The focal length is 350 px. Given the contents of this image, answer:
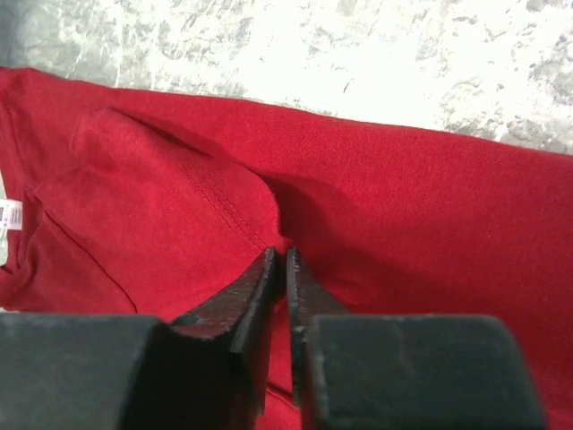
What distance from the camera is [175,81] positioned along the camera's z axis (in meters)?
0.209

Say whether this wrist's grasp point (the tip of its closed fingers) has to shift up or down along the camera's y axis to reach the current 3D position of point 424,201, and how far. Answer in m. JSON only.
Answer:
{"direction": "up", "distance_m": 0.023}

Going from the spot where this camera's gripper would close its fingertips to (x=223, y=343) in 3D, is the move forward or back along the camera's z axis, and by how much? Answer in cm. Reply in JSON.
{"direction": "back", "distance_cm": 8.2}

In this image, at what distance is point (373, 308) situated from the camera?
15.5cm

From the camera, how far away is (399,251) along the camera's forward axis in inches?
5.68

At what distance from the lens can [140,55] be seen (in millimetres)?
221

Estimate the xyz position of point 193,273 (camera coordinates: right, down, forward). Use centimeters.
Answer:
(-5.5, 3.4, 19.5)

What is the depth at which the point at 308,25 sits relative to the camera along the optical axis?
16.5cm

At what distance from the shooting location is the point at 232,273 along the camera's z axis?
0.589ft

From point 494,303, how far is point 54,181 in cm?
26.5

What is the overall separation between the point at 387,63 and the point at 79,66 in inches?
8.82

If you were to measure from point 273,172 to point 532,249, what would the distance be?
0.358 ft

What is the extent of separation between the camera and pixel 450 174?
0.429ft

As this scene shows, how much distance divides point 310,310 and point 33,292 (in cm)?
31.8

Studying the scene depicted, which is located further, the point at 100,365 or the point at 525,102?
the point at 525,102

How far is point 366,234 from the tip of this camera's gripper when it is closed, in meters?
0.037

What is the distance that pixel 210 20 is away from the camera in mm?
191

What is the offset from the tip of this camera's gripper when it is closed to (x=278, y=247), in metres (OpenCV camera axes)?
(-0.001, -0.003, 0.005)

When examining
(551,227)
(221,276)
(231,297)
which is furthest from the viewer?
(221,276)

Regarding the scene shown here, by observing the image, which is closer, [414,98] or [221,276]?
[414,98]

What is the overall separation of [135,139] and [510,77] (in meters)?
0.177

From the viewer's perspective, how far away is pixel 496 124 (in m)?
0.133

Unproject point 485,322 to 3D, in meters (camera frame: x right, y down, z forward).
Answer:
(0.019, 0.011, 0.034)

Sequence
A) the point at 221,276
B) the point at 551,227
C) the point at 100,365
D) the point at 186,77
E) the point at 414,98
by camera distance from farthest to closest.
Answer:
the point at 186,77 > the point at 221,276 > the point at 414,98 > the point at 551,227 > the point at 100,365

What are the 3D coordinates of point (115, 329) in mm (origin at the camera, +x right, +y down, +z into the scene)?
(-18, 12, 35)

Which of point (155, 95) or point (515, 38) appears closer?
point (515, 38)

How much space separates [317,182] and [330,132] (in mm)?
23
